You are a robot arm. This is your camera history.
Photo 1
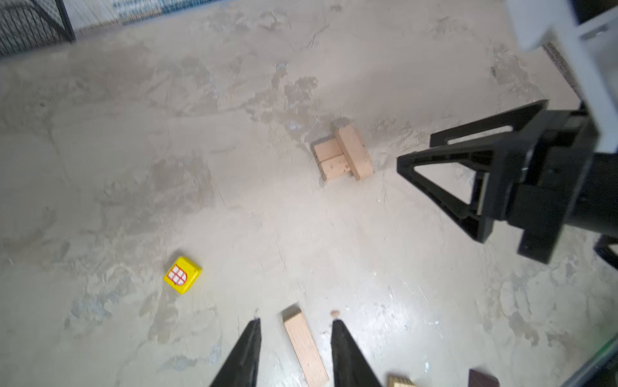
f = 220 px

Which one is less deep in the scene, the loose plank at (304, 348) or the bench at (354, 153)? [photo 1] loose plank
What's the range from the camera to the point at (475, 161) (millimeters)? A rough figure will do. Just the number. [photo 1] 135
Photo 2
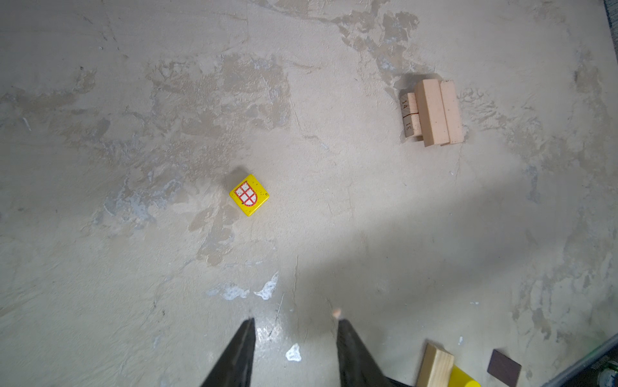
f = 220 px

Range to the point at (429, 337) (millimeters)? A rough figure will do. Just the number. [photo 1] 286
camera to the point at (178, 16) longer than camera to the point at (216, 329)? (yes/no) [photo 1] yes
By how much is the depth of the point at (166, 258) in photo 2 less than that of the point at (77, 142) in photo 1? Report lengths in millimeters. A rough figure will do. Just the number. 85
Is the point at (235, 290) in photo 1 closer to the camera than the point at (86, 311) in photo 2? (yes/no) no
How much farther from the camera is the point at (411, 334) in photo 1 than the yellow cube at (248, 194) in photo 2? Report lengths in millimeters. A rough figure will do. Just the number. 73
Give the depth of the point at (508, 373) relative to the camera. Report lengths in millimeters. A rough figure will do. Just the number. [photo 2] 284
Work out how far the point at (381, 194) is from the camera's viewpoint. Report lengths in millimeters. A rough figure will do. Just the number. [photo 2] 271
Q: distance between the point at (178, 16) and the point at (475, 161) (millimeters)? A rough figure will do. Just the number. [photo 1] 453
